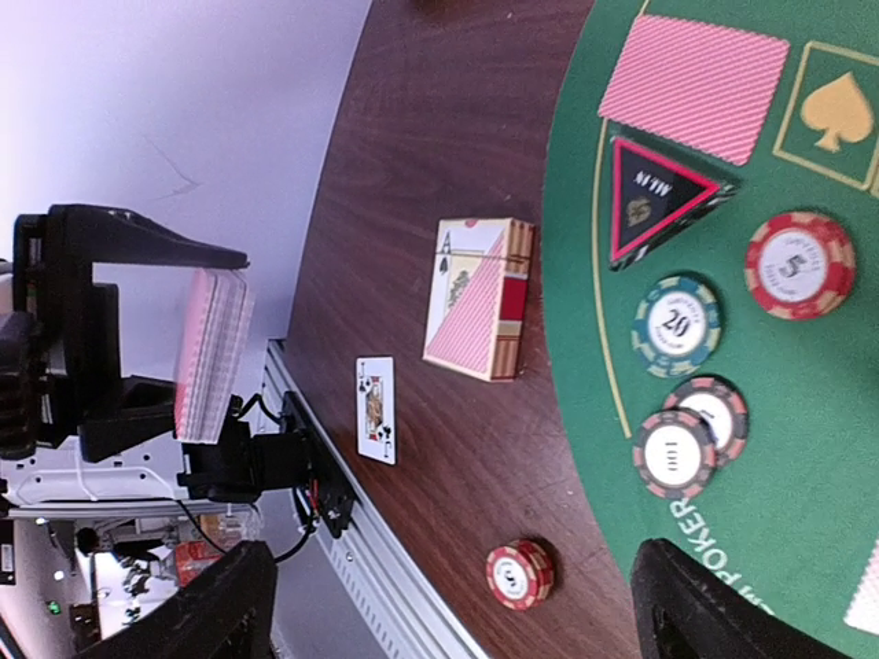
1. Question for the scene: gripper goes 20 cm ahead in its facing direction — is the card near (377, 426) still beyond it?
Yes
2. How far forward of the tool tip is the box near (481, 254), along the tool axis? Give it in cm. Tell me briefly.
19.6 cm from the fingertips.
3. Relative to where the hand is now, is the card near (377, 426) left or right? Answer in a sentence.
That's left.
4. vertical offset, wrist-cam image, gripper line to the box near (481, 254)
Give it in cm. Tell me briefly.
Estimate: 1.9 cm up.
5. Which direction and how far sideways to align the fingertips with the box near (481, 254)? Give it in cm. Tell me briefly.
Looks like 1.8 cm to the right.
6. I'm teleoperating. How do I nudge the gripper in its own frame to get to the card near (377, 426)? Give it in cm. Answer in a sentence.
Shift 6.2 cm to the left, 14.8 cm down and 26.1 cm forward.
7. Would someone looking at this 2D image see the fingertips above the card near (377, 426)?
No.
